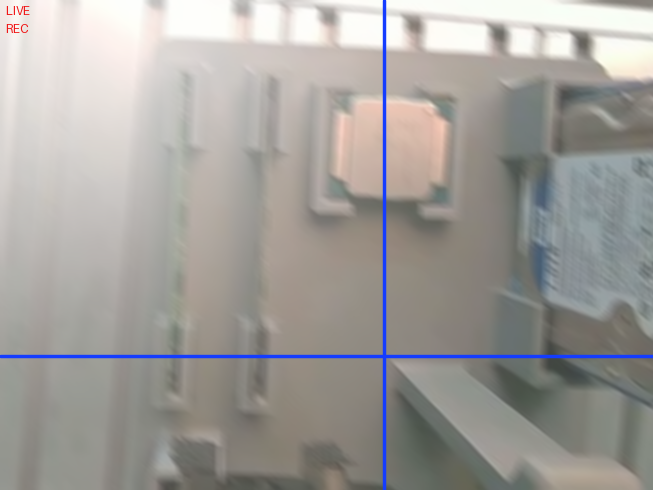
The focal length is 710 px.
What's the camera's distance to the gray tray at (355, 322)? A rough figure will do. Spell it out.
thirteen inches
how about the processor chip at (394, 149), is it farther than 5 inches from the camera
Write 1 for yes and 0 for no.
1
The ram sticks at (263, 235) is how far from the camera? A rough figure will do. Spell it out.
twelve inches
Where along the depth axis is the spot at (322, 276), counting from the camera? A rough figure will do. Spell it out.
thirteen inches
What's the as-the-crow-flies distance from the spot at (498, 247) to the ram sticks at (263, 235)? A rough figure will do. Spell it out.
four inches
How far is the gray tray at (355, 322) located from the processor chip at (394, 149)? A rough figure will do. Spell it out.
three inches
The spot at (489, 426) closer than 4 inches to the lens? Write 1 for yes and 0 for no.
0
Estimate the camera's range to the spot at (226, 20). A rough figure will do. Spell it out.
twelve inches
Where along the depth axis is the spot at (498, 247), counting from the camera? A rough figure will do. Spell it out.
thirteen inches
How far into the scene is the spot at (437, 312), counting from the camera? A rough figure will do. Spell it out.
thirteen inches
